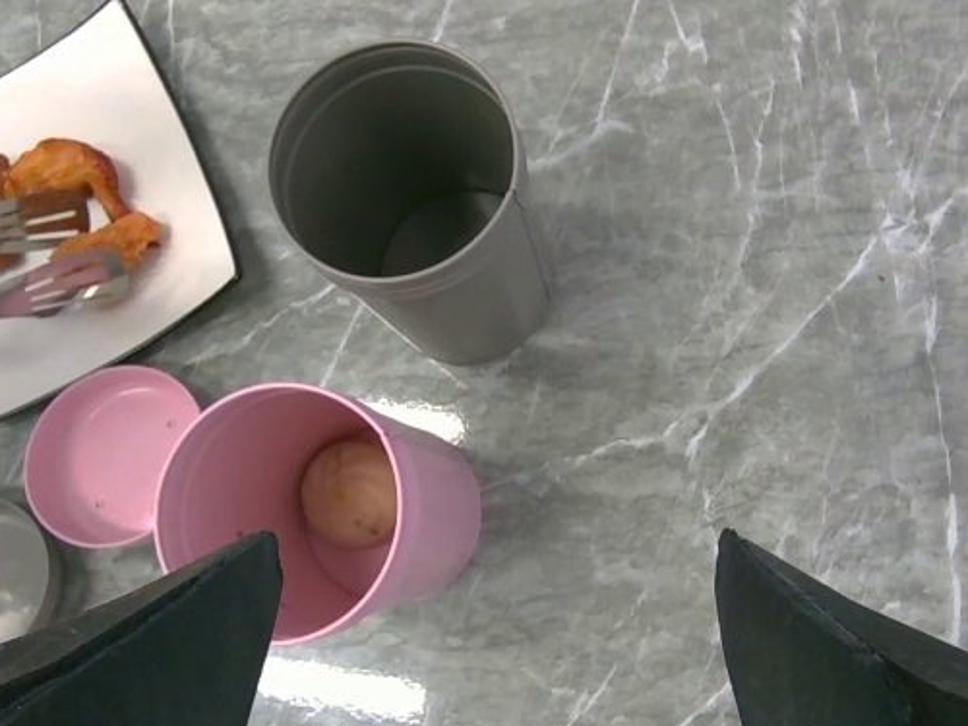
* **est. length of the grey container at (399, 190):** 16.4 centimetres
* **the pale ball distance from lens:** 42.5 centimetres
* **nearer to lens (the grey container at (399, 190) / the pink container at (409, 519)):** the pink container
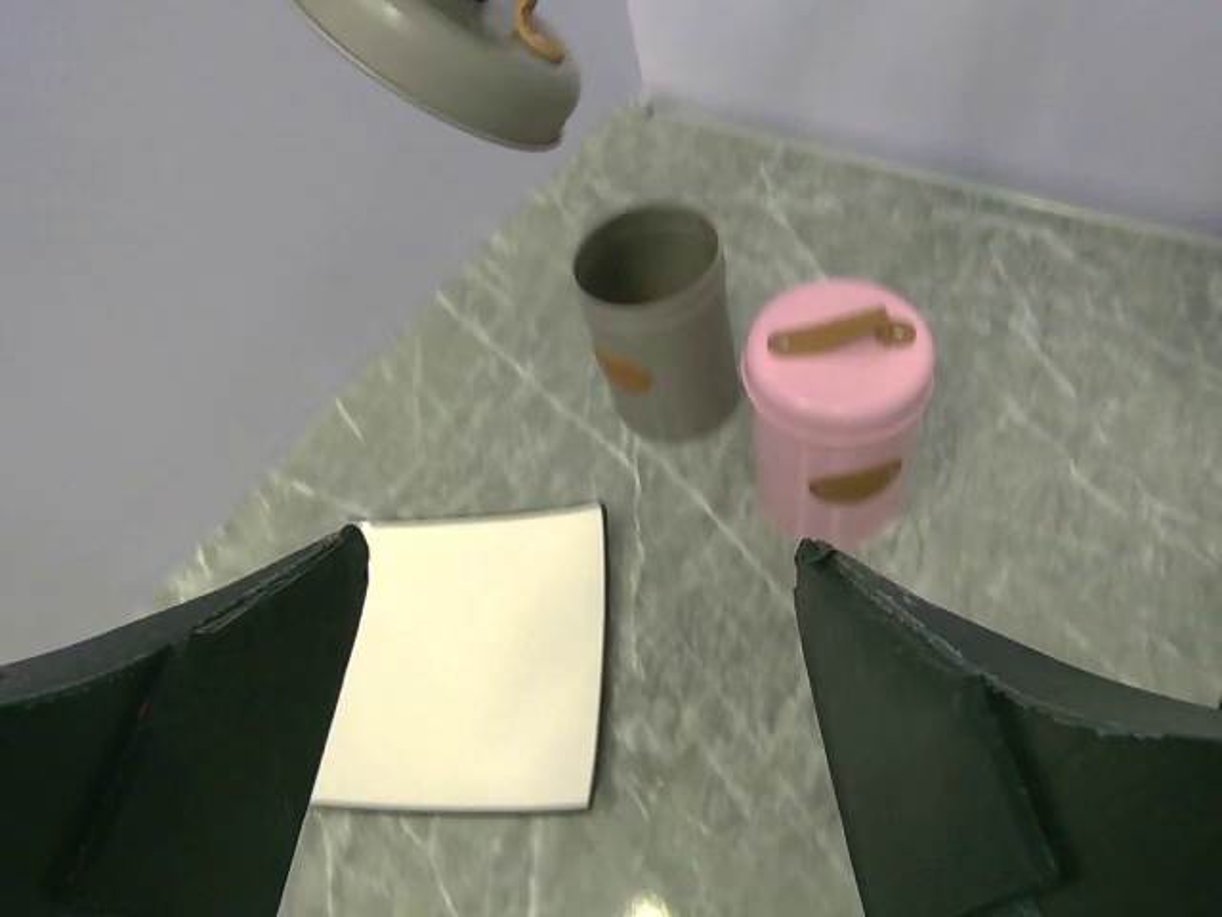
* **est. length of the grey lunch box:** 18.0 centimetres
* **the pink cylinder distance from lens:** 40.4 centimetres
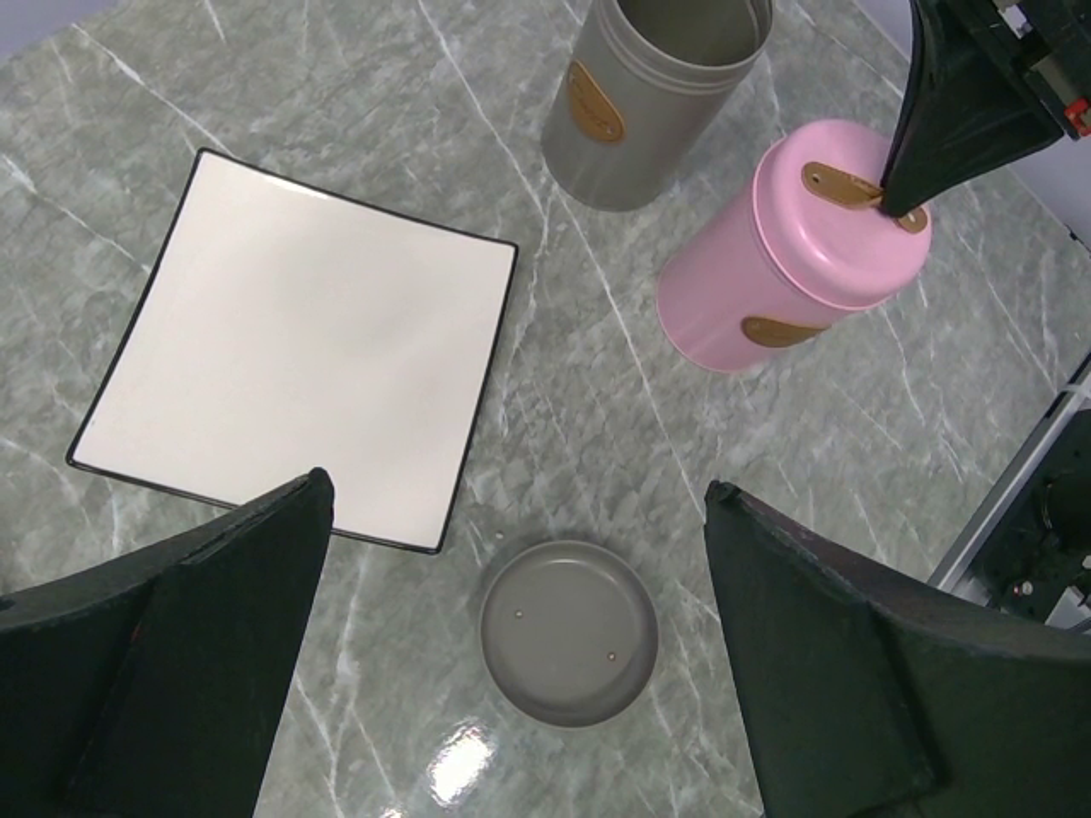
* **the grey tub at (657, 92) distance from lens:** 38.4 centimetres
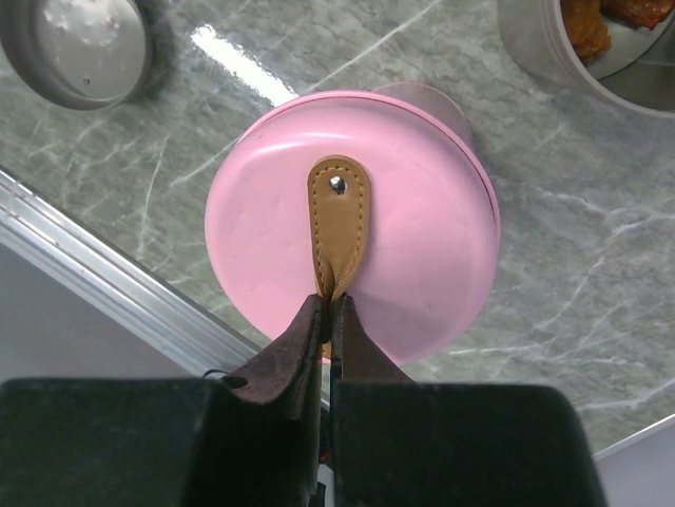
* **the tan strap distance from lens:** 13.1 centimetres
